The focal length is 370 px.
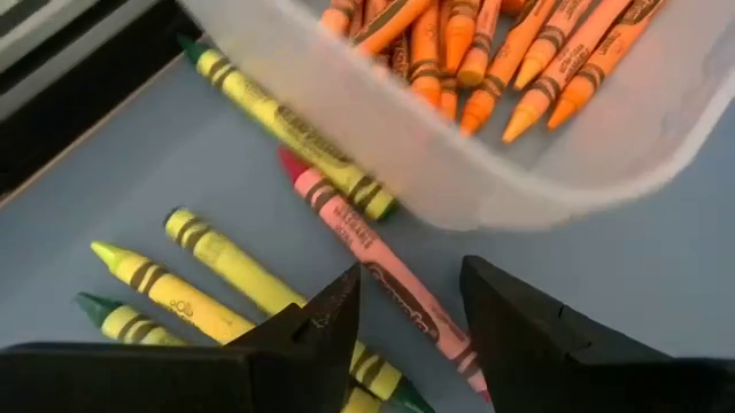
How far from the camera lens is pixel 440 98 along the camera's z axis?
108 mm

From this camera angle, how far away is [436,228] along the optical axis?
0.111 metres

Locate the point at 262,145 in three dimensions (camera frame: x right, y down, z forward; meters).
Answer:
(-0.034, -0.020, 0.117)

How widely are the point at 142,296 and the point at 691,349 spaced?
157 mm

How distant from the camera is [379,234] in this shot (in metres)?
0.111

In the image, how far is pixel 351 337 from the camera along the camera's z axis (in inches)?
3.34

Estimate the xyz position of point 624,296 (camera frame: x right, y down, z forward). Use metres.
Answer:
(0.073, 0.025, 0.107)

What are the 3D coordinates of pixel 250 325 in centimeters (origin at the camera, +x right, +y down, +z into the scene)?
(-3.3, 3.1, 10.1)

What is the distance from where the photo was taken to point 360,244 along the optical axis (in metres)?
0.104

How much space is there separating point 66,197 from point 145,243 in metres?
0.029

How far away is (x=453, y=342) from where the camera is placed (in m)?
0.098

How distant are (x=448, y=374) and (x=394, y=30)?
0.325ft

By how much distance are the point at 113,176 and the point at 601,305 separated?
15.0cm

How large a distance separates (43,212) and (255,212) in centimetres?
6.3

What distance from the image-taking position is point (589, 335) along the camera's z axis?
61mm

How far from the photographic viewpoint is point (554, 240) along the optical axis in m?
0.110

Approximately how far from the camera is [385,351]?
0.103 metres
